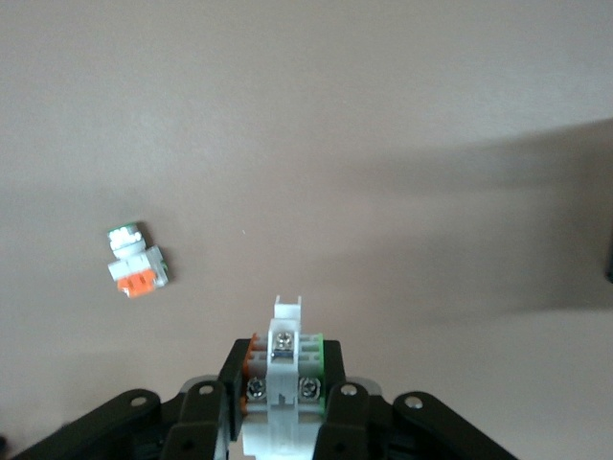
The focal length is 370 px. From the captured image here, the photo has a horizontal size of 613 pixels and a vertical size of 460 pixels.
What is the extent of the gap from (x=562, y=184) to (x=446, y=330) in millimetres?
174

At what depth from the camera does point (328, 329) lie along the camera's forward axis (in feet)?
1.22

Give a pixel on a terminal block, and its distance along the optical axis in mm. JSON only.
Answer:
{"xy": [287, 357], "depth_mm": 131}

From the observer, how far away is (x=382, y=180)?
0.34m

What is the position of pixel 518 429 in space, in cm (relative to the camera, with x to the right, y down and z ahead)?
(22.5, 21.1, 39.6)

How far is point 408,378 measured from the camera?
15.06 inches

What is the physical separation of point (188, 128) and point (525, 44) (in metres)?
0.30

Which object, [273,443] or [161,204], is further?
[161,204]

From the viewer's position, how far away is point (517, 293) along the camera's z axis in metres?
0.36

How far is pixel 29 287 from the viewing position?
35.9 cm

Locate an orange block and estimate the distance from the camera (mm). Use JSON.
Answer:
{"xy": [137, 266], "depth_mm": 326}

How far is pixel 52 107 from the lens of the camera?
32.4cm

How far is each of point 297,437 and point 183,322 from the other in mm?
265

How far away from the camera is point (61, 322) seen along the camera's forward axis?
368 millimetres

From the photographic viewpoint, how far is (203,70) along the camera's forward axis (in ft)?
1.04

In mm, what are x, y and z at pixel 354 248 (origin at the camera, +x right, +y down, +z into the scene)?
(43, 14, 352)

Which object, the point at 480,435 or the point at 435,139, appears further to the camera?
the point at 435,139

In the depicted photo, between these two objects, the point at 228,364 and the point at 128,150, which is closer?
the point at 228,364
